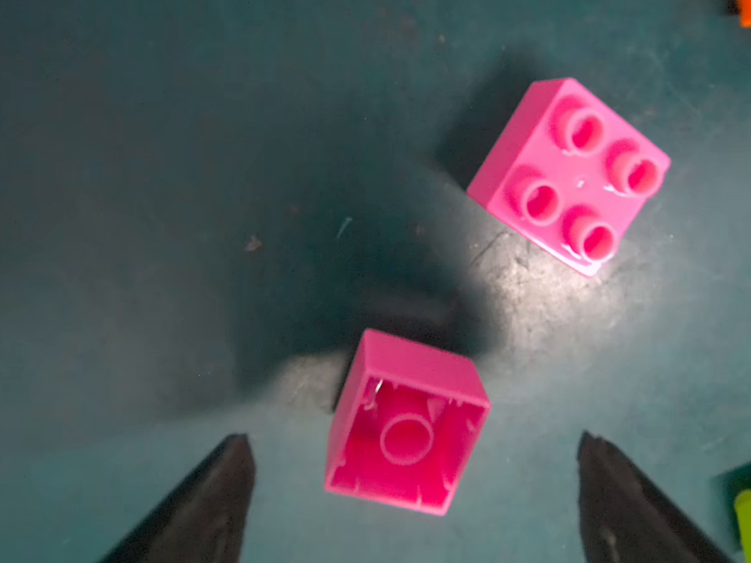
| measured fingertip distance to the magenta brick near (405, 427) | 0.8 cm |
